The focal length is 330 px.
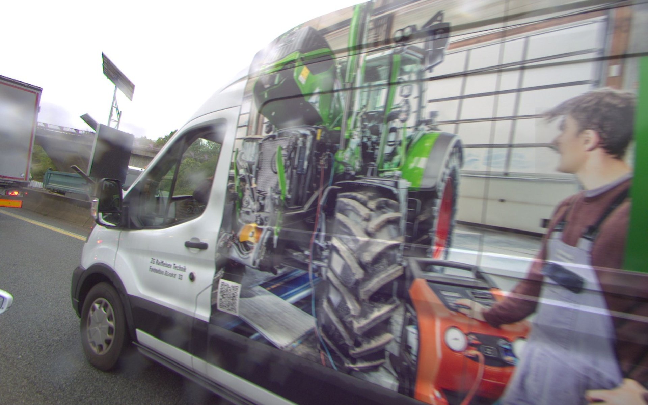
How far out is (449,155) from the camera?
1461 millimetres

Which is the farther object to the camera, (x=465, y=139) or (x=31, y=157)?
(x=31, y=157)

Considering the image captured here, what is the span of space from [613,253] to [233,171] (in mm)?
1890

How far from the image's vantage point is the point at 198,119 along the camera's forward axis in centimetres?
240

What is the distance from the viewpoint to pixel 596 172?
1085mm

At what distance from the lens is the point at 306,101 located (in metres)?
1.83

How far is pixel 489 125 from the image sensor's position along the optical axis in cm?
121

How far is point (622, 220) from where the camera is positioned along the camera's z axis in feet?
3.54

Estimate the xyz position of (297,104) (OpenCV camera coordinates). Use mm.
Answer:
(-159, -583, 1879)

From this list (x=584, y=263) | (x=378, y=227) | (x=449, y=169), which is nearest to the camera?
(x=584, y=263)

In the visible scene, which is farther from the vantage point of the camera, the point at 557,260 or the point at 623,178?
the point at 557,260

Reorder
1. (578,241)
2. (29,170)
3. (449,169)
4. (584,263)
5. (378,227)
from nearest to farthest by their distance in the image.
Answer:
(584,263) < (578,241) < (449,169) < (378,227) < (29,170)

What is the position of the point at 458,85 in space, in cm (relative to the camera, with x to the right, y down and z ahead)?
(52, -47, 129)

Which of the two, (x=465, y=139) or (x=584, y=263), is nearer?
(x=584, y=263)

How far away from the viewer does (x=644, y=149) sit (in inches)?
41.7

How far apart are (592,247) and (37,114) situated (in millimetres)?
13458

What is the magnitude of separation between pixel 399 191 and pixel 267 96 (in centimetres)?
110

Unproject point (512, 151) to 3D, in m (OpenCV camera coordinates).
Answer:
(0.66, -0.20, 1.17)

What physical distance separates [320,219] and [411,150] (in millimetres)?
532

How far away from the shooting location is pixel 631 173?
3.30 ft

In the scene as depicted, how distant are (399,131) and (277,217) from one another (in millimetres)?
756

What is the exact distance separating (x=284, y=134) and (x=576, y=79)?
1.33 metres

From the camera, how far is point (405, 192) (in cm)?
146
